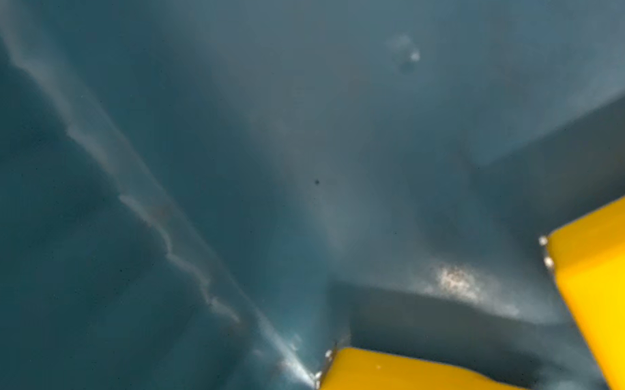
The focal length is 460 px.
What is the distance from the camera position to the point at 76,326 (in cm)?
9.3

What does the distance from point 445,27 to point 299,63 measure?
0.086 ft

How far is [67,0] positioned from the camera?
94 millimetres

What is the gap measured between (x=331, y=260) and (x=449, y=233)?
2.7cm

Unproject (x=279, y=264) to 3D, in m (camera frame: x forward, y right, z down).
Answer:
(0.106, -0.007, 0.015)

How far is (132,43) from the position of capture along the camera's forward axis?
94 mm

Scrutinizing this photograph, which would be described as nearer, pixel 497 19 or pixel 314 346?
pixel 497 19

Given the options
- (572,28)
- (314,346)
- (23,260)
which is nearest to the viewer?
(572,28)

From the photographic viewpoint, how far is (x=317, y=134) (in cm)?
9.0

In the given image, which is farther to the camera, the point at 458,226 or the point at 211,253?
the point at 211,253

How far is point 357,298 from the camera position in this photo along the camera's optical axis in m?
0.10

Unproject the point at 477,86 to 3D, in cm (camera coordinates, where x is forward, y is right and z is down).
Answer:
(7.8, 2.9, -1.8)

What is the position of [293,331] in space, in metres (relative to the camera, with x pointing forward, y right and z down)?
(0.113, -0.004, 0.032)

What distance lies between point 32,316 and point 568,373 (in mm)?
108

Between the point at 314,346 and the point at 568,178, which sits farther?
the point at 314,346

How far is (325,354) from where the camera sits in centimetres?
11.2

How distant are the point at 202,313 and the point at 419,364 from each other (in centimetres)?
5.2

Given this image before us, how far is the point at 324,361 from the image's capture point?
4.46 inches

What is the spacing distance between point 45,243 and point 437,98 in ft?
0.25

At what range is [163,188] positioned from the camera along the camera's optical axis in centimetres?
10.7

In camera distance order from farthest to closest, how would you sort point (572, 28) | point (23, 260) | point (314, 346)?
point (314, 346), point (23, 260), point (572, 28)

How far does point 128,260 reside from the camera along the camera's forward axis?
0.339 ft

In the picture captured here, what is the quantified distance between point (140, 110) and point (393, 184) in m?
0.05
